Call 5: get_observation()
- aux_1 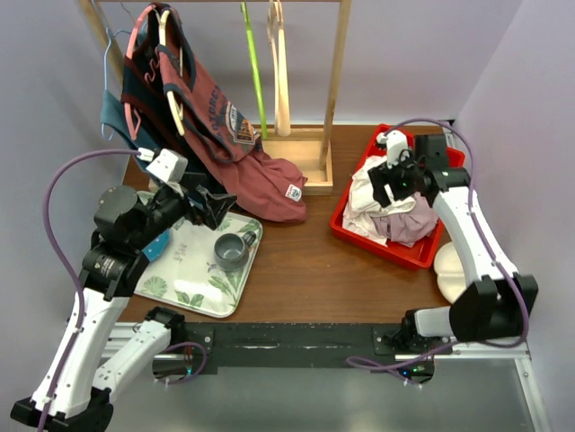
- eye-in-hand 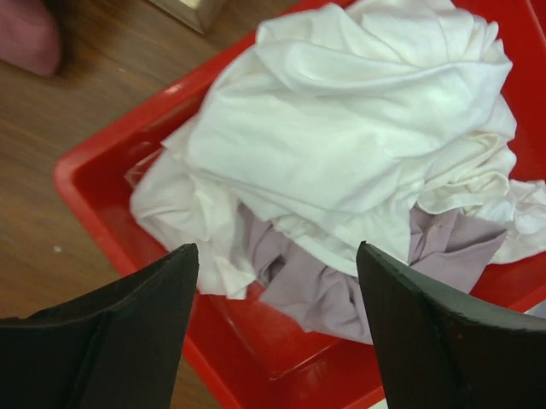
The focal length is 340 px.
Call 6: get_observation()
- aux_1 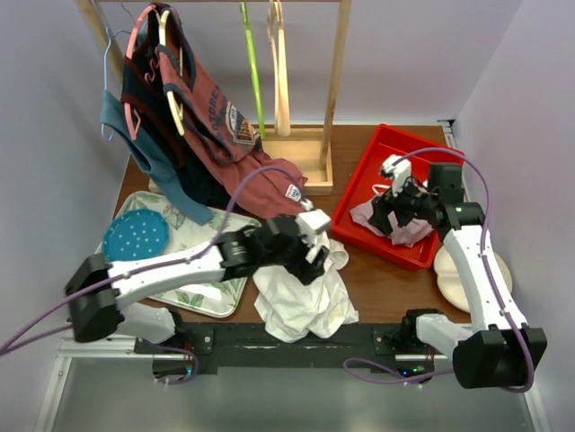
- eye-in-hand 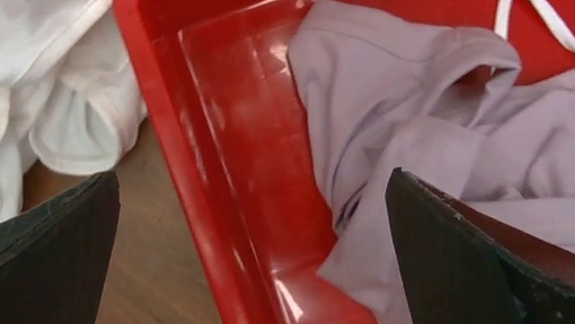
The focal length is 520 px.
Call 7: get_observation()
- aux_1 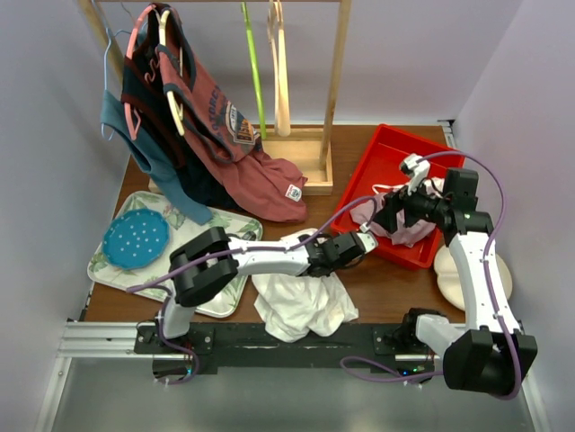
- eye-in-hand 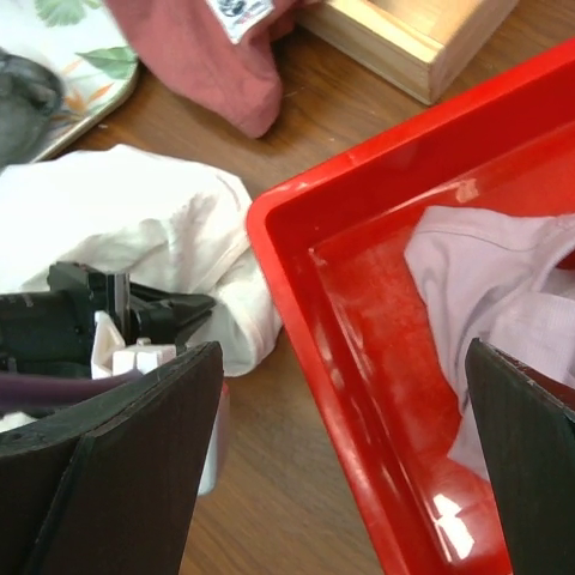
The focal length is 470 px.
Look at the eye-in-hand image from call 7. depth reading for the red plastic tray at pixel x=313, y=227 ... 32 centimeters
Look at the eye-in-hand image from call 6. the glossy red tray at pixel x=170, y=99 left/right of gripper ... left
